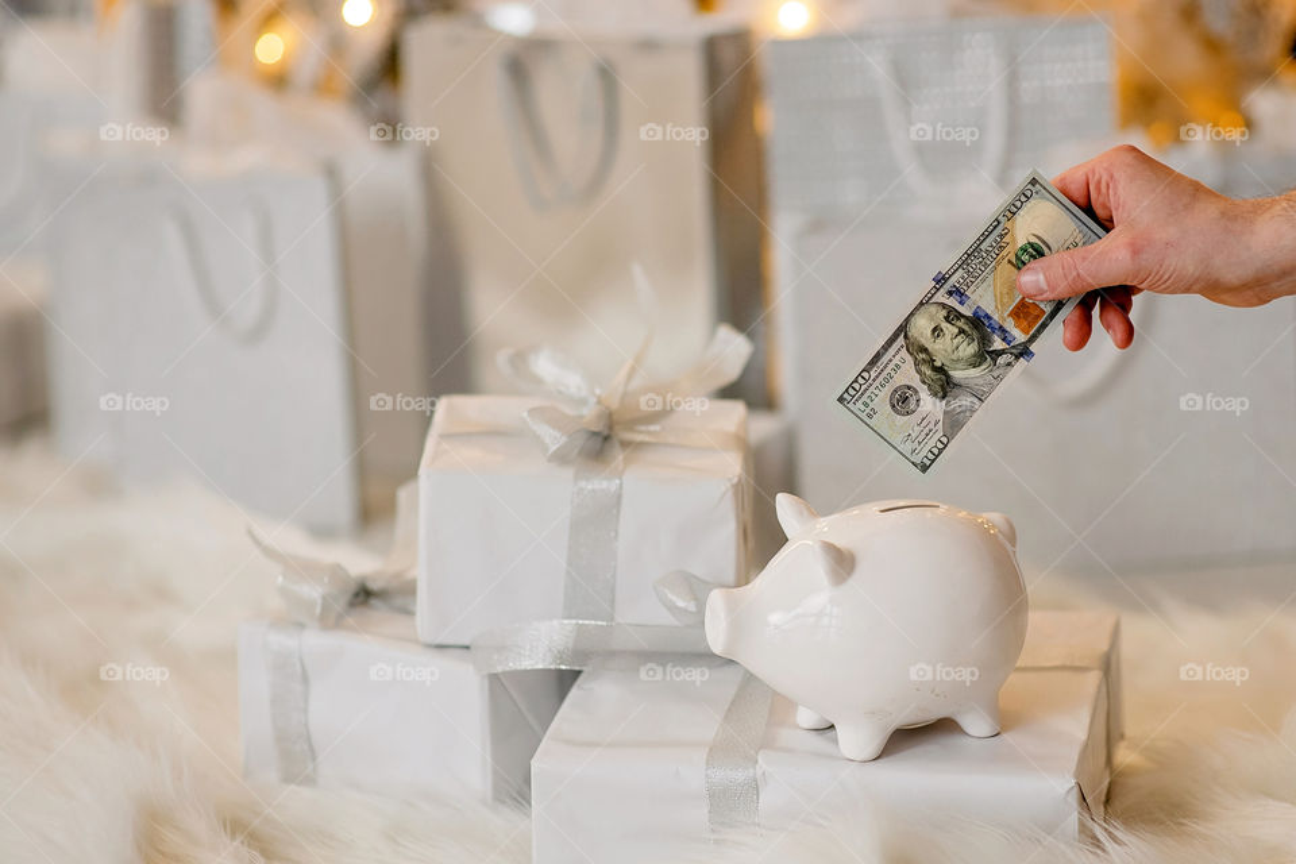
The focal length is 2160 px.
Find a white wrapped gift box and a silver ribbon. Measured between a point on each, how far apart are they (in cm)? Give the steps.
White wrapped gift box: at (533, 512), depth ≈ 122.1 cm
Silver ribbon: at (605, 442), depth ≈ 124.6 cm
Gap in the image plane ≈ 5.6 cm
Depth gap = 124.6 − 122.1 = 2.5 cm
Total distance = √(gap in the image plane² + depth gap²) = √(5.6² + 2.5²) = 6.1 cm
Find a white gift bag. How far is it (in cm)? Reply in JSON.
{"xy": [249, 324], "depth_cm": 187.3}
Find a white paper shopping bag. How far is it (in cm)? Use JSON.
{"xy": [594, 184], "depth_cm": 184.6}
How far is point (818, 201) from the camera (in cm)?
172.9
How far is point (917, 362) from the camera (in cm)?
117.2
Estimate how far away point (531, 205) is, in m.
1.864
